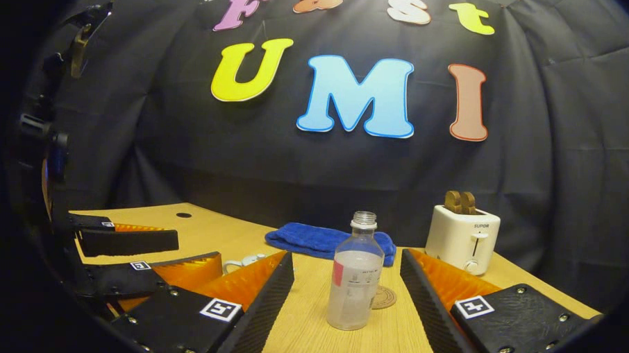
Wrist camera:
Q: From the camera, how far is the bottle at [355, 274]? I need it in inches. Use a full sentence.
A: Measured from the camera, the bottle at [355, 274] is 8.9 inches away.
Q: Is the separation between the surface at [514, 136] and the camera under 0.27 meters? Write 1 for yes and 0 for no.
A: 0
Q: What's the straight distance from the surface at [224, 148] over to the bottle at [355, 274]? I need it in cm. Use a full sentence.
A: The vector from the surface at [224, 148] to the bottle at [355, 274] has a length of 71.7 centimeters.
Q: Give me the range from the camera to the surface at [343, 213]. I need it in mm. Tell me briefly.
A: The surface at [343, 213] is at a depth of 679 millimeters.
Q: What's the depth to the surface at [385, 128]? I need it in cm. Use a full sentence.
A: The surface at [385, 128] appears at a camera distance of 64.0 centimeters.
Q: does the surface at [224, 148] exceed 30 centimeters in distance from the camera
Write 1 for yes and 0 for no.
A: 1
